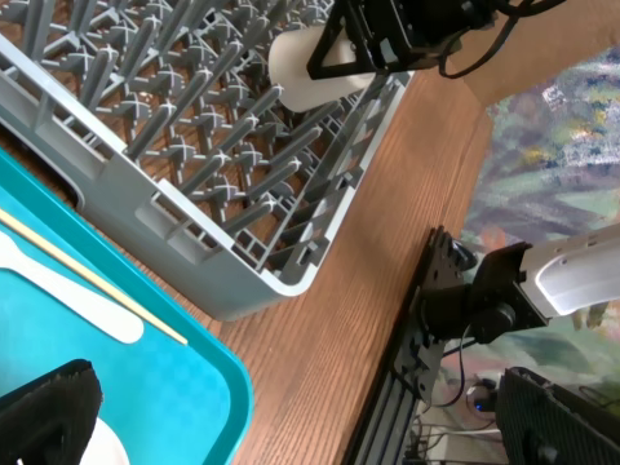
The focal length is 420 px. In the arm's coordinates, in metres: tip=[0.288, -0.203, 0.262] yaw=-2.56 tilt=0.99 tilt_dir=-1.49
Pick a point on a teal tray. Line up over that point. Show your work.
Teal tray: pixel (176, 411)
Spot straight below the gripper: (74, 387)
Offset right in the image ≈ 0.078 m
Offset up in the image ≈ -0.016 m
Image right, in the arm's axes = (cos(yaw), sin(yaw)) = (cos(-2.56), sin(-2.56)) = (-0.836, -0.549)
Image up, in the arm's axes = (-sin(yaw), cos(yaw)) = (0.549, -0.836)
Move = offset right · image right + offset up · image up = 0.078 · (-0.836, -0.549) + (-0.016) · (0.549, -0.836) = (-0.074, -0.029) m
Goal = tip + move = (0.288, -0.203) + (-0.074, -0.029) = (0.214, -0.232) m
Distance to move = √((-0.074)² + (-0.029)²) = 0.079 m
Lined up already (within 0.02 m)? 0.079 ≥ 0.02, so no
